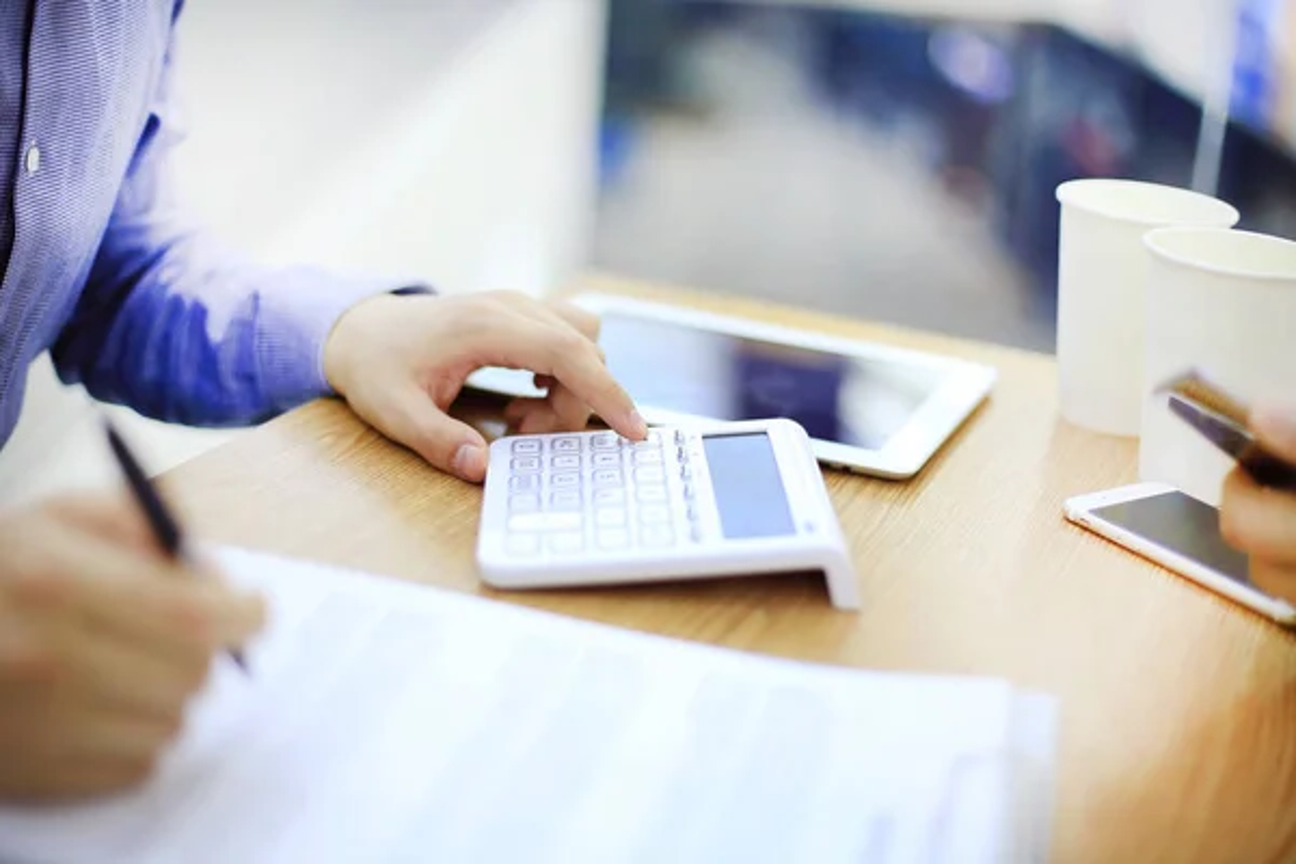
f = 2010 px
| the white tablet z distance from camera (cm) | 104.7 |
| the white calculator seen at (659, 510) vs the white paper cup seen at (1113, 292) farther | white paper cup |
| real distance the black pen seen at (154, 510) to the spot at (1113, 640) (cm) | 39.9 |
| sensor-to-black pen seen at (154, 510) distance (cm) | 76.2 |
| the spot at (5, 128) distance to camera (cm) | 101.1 |
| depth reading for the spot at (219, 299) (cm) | 108.7 |
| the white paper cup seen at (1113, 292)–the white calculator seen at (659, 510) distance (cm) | 29.1 |
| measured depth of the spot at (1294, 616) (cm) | 86.5 |
